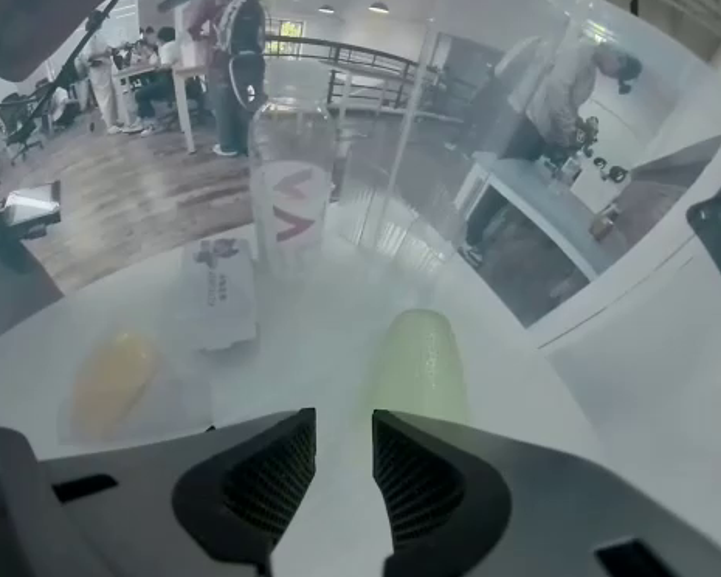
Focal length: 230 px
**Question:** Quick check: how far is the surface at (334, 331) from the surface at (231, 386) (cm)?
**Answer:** Roughly 10.9 cm.

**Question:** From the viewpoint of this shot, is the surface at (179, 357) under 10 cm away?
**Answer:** No.

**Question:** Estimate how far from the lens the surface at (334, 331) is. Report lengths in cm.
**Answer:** Roughly 22.9 cm.

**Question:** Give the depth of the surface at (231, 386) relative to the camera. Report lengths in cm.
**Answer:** Roughly 17.1 cm.

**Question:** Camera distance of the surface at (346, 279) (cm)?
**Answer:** Roughly 27.1 cm.

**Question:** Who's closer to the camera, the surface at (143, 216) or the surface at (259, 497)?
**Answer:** The surface at (259, 497).

